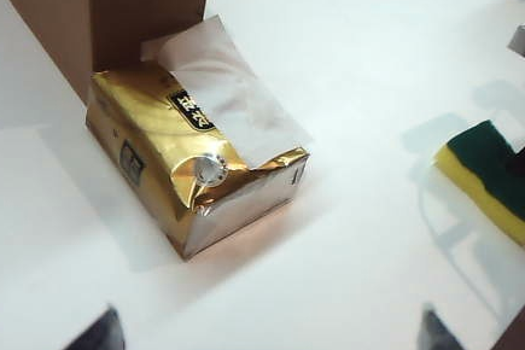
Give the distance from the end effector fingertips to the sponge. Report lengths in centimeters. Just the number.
42.2
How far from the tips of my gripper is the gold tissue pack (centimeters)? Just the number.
26.6
